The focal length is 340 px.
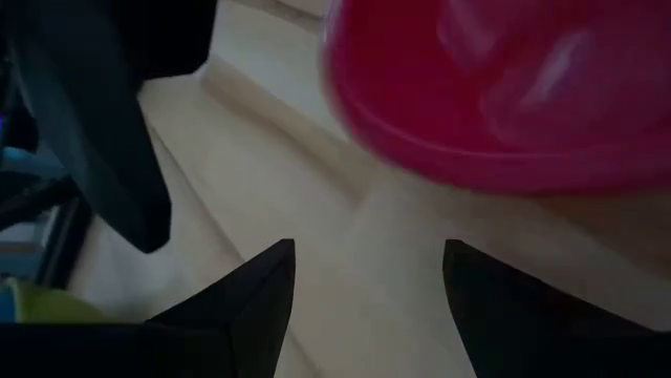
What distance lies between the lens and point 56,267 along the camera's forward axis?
0.438 meters

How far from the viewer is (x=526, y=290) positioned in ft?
0.232

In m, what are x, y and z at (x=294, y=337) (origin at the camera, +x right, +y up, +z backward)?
(-0.023, -0.077, -0.180)

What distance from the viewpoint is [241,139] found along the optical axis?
248mm

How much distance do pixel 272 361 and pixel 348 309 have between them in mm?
83

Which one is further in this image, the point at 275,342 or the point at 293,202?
the point at 293,202

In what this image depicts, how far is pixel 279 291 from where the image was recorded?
8.5cm

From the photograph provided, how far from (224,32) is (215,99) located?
0.210 feet

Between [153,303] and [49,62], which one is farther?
[153,303]

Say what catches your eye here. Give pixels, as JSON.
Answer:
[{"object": "bowl", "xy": [503, 85]}]

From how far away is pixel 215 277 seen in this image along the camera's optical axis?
0.782ft

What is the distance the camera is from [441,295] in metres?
0.134

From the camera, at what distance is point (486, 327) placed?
80 mm

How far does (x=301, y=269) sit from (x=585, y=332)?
0.144m

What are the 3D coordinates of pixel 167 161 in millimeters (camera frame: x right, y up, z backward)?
(-166, 29, -332)

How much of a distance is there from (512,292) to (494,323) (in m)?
0.011

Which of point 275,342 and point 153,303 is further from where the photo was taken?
point 153,303

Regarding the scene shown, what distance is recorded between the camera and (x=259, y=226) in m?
0.216
